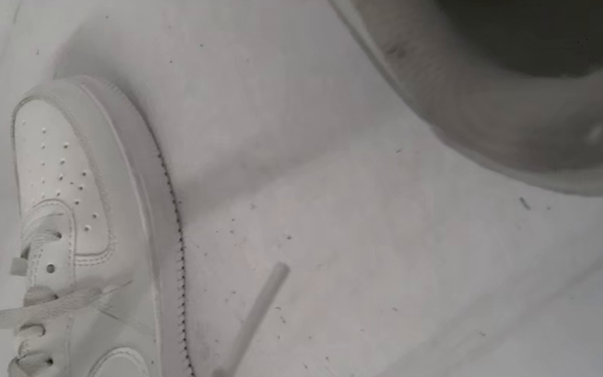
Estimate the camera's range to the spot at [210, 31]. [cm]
24.5
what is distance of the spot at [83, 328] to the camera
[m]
0.206
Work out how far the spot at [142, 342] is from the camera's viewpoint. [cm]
22.4
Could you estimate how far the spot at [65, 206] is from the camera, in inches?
8.4
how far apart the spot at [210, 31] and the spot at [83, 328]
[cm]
14.4
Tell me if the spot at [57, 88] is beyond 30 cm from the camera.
no
